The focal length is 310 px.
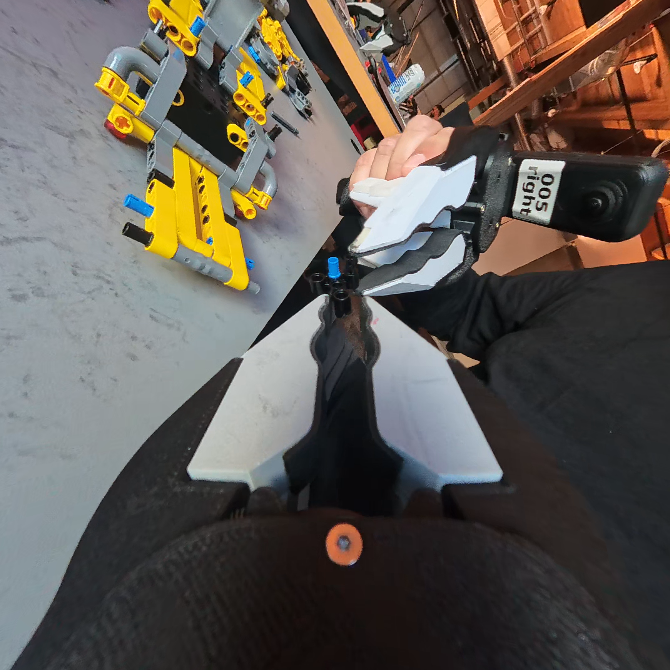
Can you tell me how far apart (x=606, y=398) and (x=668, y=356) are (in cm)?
5.9

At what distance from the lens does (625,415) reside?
0.672 ft

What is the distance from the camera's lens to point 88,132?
5.17 inches

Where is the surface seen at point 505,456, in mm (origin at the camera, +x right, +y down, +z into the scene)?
(37, 26, 67)

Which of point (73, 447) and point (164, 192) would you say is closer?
point (73, 447)

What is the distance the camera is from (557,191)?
19.3 cm

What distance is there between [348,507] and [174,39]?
311mm

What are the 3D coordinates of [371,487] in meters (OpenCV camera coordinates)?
(0.029, 0.117, 0.242)

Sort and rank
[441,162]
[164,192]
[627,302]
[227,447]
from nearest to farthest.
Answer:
[227,447], [164,192], [441,162], [627,302]

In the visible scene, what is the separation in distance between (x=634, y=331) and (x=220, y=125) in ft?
1.131

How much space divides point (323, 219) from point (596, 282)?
29.3 centimetres

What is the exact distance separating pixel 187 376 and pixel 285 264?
114 mm

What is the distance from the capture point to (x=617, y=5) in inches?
103.70

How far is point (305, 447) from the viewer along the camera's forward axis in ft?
0.232

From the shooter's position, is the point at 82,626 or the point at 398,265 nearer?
the point at 82,626

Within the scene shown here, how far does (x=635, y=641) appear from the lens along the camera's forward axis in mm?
43

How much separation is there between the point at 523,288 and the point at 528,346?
13.0 cm

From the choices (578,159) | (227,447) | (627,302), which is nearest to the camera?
(227,447)

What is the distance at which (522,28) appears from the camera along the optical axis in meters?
4.682

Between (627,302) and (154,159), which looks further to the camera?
(627,302)

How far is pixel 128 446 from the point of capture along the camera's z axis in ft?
0.317

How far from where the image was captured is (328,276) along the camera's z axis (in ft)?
0.484

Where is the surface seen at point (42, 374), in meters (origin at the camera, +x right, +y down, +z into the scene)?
(-0.079, 0.011, 0.088)
